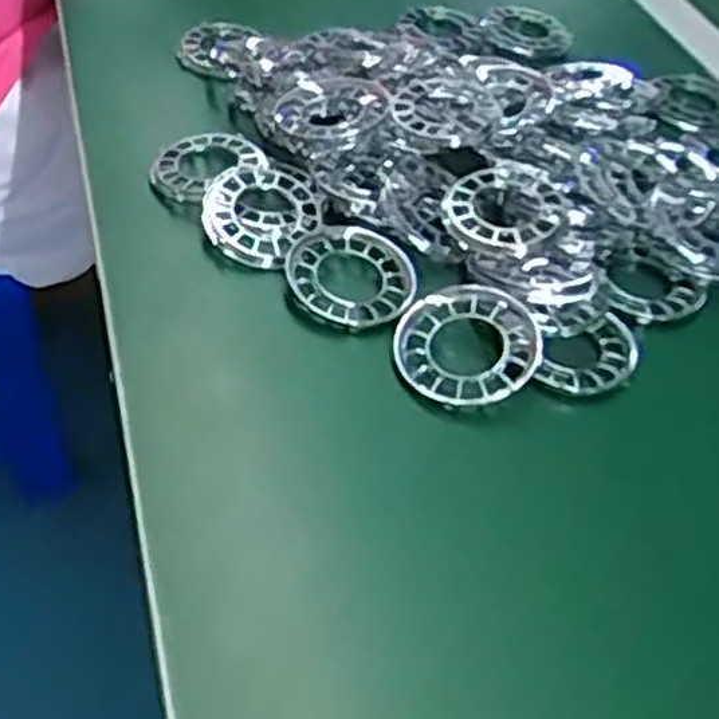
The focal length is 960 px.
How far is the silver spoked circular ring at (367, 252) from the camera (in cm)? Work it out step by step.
Edge pixels: (284, 277), (417, 277)
Real size ≈ 6.0 cm
Apparent size = 417 − 284 = 133 px
Distance = focal length × real size ÷ apparent size = 960 × 6.0 ÷ 133 = 43.3 cm
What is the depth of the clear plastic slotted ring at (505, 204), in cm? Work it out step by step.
Edge pixels: (440, 204), (569, 203)
Real size ≈ 6.2 cm
Apparent size = √((569 − 440)² + (204 − 203)²) = 129 px
Distance = focal length × real size ÷ apparent size = 960 × 6.2 ÷ 129 = 46.1 cm
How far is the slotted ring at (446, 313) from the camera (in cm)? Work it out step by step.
Edge pixels: (391, 346), (543, 346)
Real size ≈ 6.3 cm
Apparent size = 543 − 391 = 152 px
Distance = focal length × real size ÷ apparent size = 960 × 6.3 ÷ 152 = 39.8 cm
